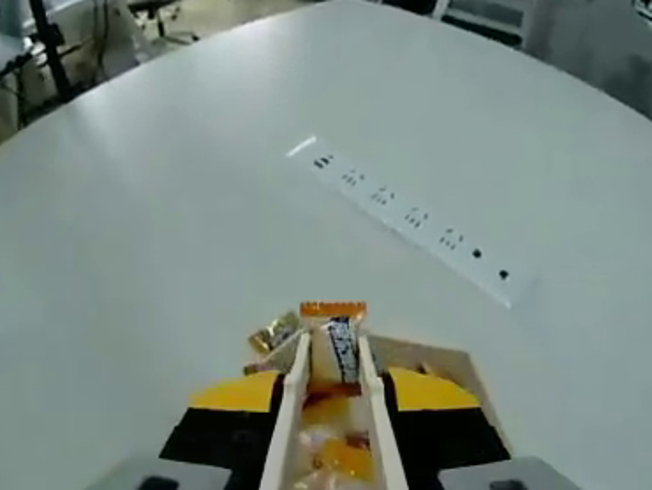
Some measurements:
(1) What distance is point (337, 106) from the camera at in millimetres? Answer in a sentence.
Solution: The range from the camera to point (337, 106) is 493 mm.
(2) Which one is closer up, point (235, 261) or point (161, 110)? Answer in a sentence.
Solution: When point (235, 261) and point (161, 110) are compared by distance to the camera, the closer is point (235, 261).
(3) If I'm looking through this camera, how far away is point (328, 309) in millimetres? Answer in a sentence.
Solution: Seen from the camera, point (328, 309) lies at a depth of 161 mm.
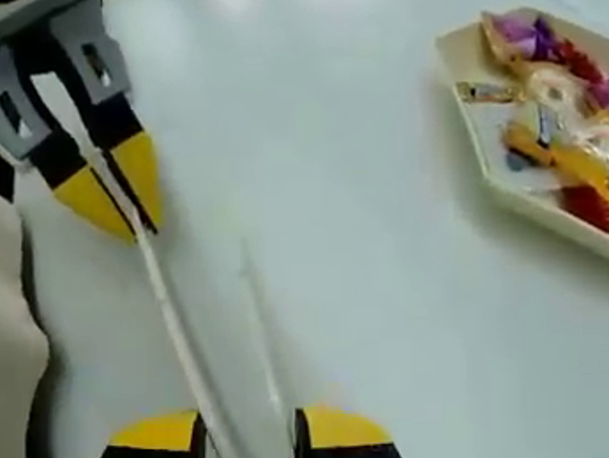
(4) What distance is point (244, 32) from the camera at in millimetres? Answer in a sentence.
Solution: The range from the camera to point (244, 32) is 310 mm.
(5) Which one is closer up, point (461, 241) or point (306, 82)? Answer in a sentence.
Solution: When point (461, 241) and point (306, 82) are compared by distance to the camera, the closer is point (461, 241).
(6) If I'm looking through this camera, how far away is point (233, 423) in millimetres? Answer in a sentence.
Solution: Seen from the camera, point (233, 423) lies at a depth of 144 mm.
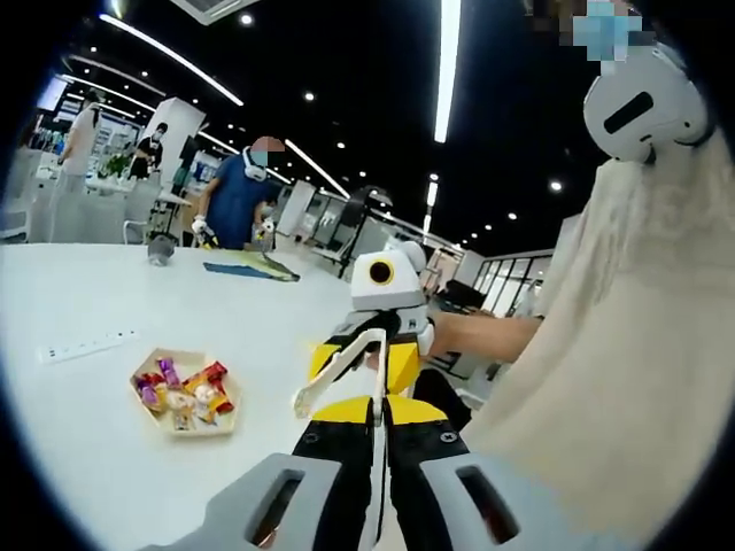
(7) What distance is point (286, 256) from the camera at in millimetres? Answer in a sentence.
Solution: The range from the camera to point (286, 256) is 1886 mm.
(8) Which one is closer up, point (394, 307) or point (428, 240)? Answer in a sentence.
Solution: When point (394, 307) and point (428, 240) are compared by distance to the camera, the closer is point (394, 307).
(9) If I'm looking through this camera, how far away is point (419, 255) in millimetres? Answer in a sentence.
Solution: Seen from the camera, point (419, 255) lies at a depth of 285 mm.
